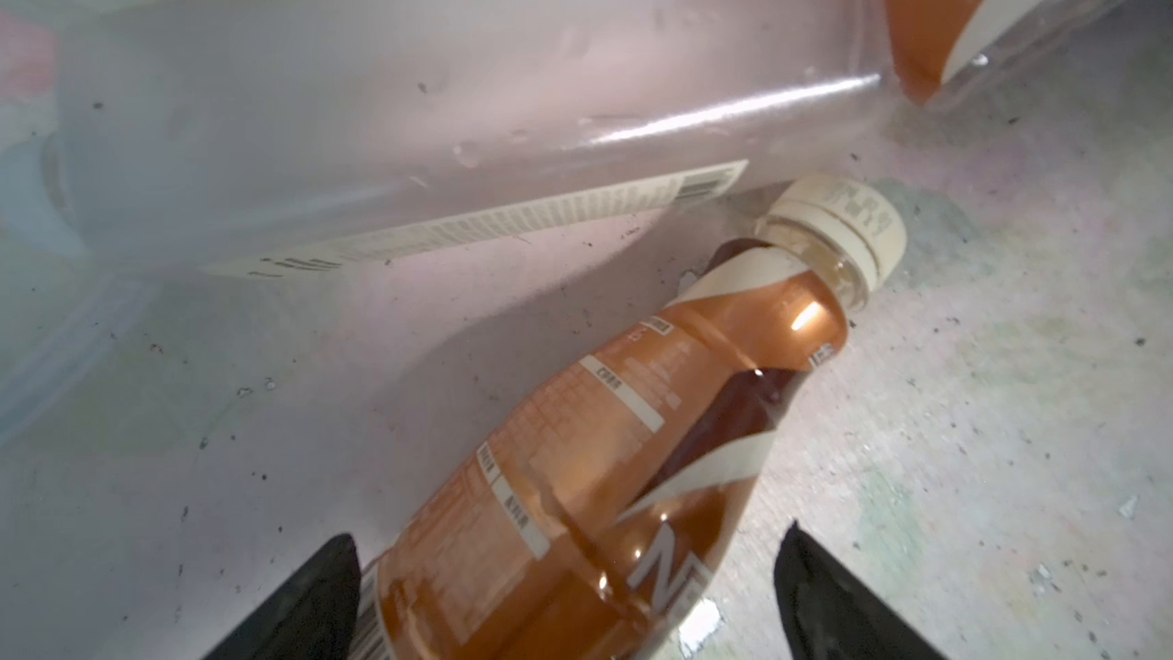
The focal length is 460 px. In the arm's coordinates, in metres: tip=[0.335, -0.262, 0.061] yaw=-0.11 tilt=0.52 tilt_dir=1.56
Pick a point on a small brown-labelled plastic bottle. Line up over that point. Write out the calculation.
Small brown-labelled plastic bottle: at (602, 441)
Going straight down, the gripper lands at: (561, 553)
Offset right in the picture ≈ 0.009 m
Offset up in the picture ≈ 0.023 m
Picture right, in the arm's axes = (cos(yaw), sin(yaw)) = (cos(-0.11), sin(-0.11)) = (0.994, -0.110)
Picture up, in the arm's axes = (-sin(yaw), cos(yaw)) = (0.110, 0.994)
Move = offset right × picture right + offset up × picture up = 0.009 × (0.994, -0.110) + 0.023 × (0.110, 0.994) = (0.011, 0.022) m
Goal = tip + move = (0.335, -0.262) + (0.011, 0.022) = (0.346, -0.240) m
Length of the move = √(0.011² + 0.022²) = 0.025 m
Already lined up (within 0.02 m)? 0.025 ≥ 0.02, so no
